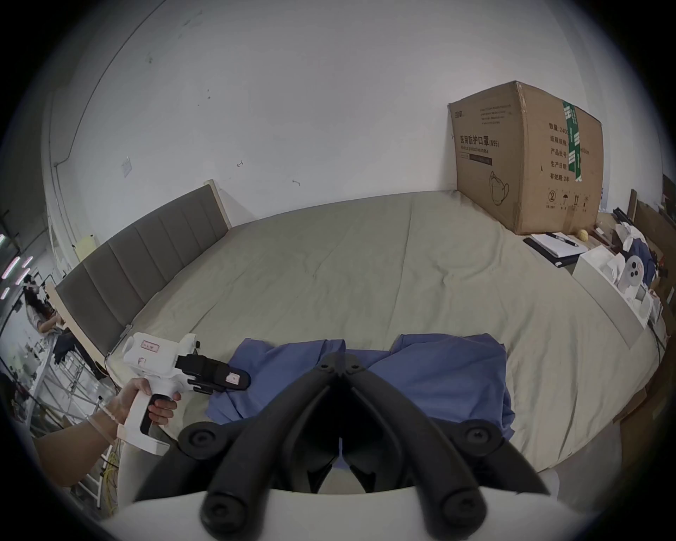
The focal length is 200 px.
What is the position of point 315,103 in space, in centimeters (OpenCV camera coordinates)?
(-11.9, -90.1, 82.7)

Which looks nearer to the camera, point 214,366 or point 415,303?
point 214,366

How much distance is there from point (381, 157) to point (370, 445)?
116.0 cm

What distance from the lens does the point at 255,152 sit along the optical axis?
3.348ft

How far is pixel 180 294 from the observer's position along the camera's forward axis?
2.050 feet

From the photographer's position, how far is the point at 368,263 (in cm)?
51.8

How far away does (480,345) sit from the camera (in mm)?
224

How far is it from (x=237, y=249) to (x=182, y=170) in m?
1.014

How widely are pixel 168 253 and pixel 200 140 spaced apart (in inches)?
32.44

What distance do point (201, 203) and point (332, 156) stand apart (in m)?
0.859

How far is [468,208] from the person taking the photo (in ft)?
2.317

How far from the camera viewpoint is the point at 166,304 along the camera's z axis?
1.941ft

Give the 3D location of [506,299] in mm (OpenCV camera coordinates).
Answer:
(340, 58, 308)

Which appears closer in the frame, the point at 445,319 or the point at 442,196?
the point at 445,319

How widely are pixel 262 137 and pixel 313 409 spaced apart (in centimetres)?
130.4

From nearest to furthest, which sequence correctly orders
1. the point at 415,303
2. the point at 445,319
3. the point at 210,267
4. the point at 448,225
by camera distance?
the point at 445,319, the point at 415,303, the point at 448,225, the point at 210,267

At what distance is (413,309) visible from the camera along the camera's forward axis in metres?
0.358

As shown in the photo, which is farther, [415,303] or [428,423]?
[415,303]

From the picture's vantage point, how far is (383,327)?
34.2 centimetres

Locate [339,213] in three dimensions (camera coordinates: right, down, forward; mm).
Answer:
(7, -271, 923)

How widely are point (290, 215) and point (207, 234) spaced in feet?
1.830

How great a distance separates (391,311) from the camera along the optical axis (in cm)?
36.9

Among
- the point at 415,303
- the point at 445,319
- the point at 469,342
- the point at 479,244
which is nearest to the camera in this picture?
the point at 469,342
